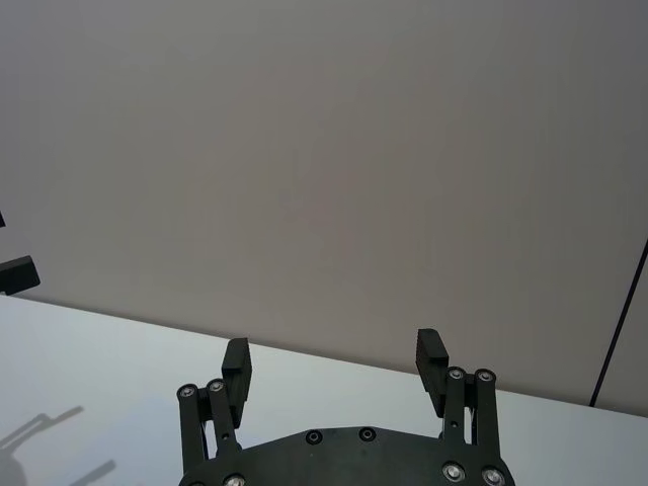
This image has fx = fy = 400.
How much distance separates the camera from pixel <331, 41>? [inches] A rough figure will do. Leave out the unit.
14

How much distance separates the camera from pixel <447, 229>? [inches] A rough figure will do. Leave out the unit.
16

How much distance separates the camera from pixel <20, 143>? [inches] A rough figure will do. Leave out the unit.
19

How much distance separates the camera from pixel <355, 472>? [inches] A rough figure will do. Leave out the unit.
4

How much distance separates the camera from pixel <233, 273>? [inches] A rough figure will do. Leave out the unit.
19

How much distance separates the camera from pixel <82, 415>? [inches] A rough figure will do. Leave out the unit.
15

